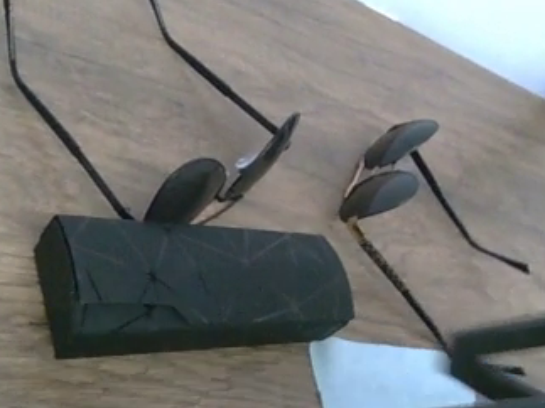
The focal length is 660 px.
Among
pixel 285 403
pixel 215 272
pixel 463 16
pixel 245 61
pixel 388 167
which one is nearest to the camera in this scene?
pixel 215 272

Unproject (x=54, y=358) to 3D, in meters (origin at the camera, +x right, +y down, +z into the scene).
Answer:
(-0.091, 0.064, 0.263)

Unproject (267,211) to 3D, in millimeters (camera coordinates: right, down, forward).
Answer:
(-4, 5, 409)

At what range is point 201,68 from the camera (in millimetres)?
440

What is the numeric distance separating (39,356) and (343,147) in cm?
30.8

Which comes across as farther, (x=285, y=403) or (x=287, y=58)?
(x=287, y=58)

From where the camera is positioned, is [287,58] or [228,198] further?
[287,58]

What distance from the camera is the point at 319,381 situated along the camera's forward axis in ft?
1.16

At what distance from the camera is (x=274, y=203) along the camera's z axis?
418 millimetres

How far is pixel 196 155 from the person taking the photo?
15.64 inches

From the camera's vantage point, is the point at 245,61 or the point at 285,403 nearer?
the point at 285,403

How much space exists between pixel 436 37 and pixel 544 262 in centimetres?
31.3

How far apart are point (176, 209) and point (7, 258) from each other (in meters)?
0.08

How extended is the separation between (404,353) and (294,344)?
0.09 m

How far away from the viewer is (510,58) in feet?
2.83

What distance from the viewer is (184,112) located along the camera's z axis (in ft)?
1.36

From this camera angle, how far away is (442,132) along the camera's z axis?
0.64 m

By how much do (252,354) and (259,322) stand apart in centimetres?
3.4

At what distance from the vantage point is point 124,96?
38.7 cm

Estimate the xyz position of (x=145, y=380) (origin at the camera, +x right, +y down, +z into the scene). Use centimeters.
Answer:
(-5.6, 7.9, 28.6)

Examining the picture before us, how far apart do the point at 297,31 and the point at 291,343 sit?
0.31 m

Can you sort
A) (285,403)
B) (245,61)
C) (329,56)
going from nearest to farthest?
(285,403) → (245,61) → (329,56)

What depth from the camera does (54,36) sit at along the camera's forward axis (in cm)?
38.0
